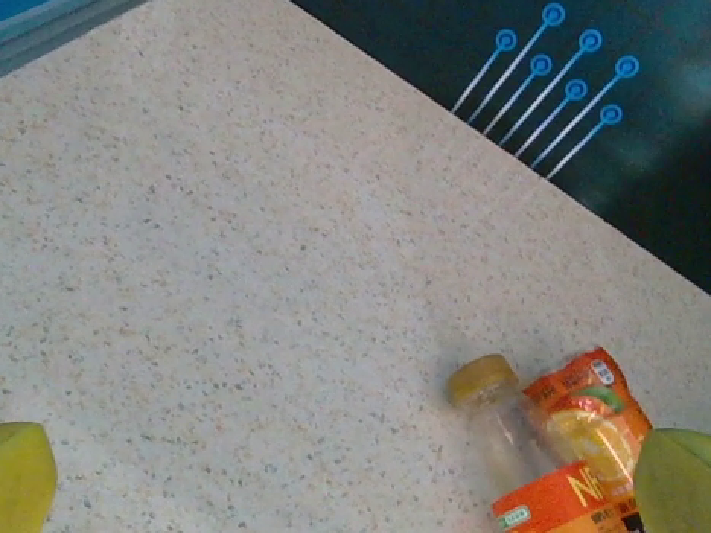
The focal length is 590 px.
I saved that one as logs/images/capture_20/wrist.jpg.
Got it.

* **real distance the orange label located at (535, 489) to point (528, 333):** 14.9 cm
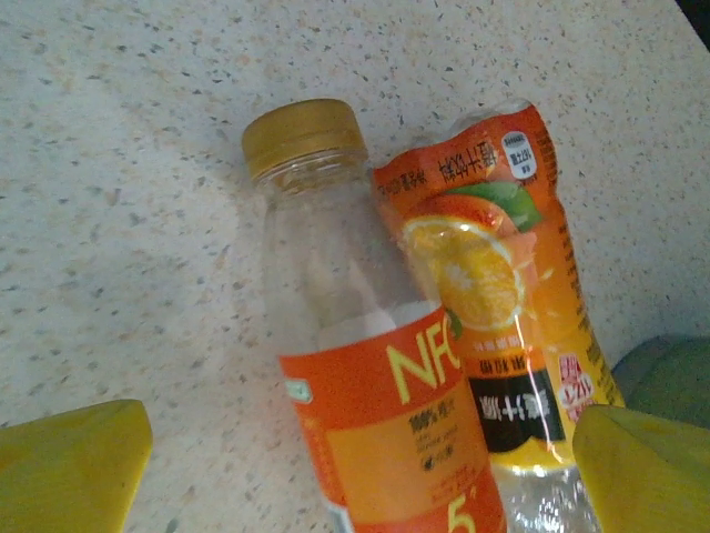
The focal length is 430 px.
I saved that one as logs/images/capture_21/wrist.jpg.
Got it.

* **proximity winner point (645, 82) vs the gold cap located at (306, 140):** the gold cap located at (306, 140)
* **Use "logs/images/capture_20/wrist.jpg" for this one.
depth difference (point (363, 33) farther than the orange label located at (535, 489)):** 23.4 cm
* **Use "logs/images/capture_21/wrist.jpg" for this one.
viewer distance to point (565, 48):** 24.4 cm
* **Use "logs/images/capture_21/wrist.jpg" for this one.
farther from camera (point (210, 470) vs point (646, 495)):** point (210, 470)
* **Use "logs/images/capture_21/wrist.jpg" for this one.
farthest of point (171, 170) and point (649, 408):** point (649, 408)
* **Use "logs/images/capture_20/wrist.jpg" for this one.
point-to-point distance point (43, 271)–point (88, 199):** 5.6 cm
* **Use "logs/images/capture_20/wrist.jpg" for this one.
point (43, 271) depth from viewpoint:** 30.9 cm
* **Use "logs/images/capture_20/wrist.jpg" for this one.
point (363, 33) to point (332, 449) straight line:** 38.7 cm
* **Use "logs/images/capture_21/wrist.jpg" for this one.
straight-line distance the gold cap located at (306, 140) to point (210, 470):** 11.8 cm
